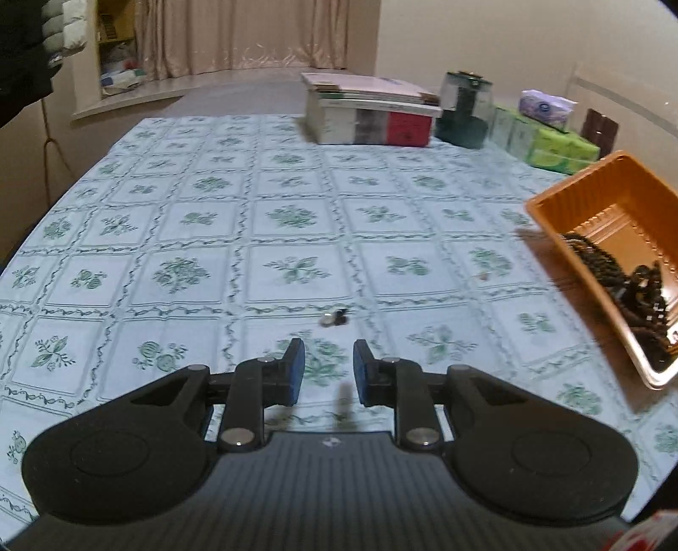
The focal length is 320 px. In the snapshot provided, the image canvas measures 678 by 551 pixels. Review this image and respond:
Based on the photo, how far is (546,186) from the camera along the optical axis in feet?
1.517

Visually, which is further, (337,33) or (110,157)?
(337,33)

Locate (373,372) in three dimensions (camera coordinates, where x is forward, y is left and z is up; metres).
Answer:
(0.099, -0.014, -0.034)

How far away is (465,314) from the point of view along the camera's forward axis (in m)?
0.237

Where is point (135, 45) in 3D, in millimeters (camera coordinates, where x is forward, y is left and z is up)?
(1358, 1270, 1452)

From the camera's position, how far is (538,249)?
0.319 metres

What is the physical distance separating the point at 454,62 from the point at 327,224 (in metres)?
1.384

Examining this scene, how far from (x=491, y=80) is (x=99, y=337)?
5.724 ft

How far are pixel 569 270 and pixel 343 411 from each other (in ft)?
1.008

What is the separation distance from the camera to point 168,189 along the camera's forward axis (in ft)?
1.173

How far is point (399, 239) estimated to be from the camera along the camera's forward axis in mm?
307

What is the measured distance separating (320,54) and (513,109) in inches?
58.55

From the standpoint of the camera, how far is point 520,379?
0.190m

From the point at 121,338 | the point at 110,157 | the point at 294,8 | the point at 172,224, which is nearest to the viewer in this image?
the point at 121,338

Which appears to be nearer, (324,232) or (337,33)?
(324,232)

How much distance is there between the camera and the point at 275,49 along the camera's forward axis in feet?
5.342

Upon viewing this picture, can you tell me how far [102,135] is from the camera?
1119mm
